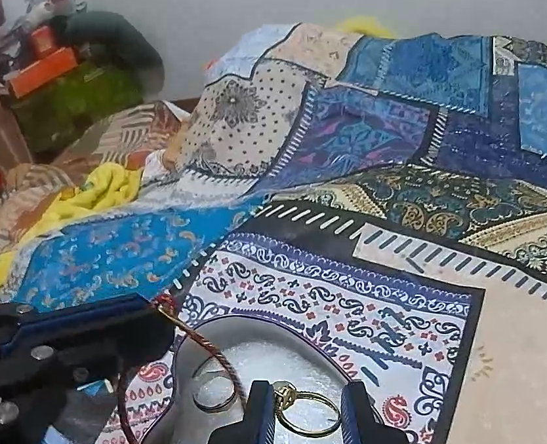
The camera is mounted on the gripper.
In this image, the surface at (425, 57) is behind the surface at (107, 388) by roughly 0.451 metres.
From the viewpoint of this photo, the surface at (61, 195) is 0.645 metres away.
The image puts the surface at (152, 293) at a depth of 0.269 metres.
